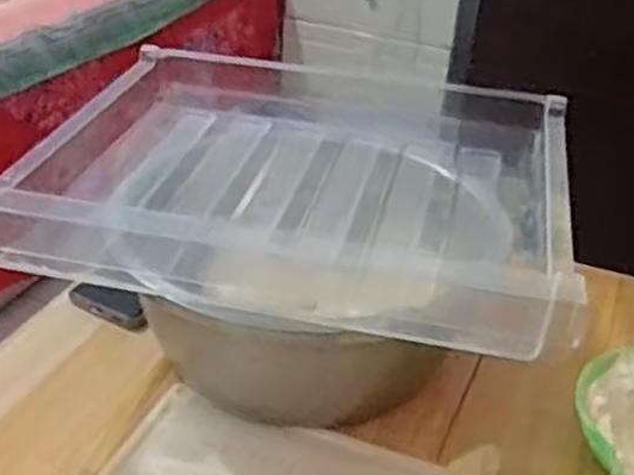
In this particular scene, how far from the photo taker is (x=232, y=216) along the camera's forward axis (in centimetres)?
64.8

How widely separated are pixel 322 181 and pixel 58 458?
28.2 centimetres

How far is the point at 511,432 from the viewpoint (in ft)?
2.143

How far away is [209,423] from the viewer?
0.644 metres

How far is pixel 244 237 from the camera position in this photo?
626mm

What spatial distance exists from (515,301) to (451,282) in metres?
0.044

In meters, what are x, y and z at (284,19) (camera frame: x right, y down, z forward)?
(-0.083, -0.548, 2.222)

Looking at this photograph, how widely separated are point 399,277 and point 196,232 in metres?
0.145

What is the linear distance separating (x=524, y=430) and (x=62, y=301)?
38.8cm

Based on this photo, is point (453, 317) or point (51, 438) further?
point (51, 438)

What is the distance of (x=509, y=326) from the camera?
54.7 cm

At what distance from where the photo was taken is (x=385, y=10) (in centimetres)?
210.5

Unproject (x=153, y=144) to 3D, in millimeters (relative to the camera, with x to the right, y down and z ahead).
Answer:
(-139, -79, 749)

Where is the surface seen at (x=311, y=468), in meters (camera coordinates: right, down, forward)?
(-0.004, 0.157, 0.615)

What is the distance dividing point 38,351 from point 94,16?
3.412 feet

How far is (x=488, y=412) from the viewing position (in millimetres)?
670

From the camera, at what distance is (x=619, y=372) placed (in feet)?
2.117

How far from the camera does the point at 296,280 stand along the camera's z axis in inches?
22.91

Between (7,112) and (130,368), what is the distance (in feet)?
2.830
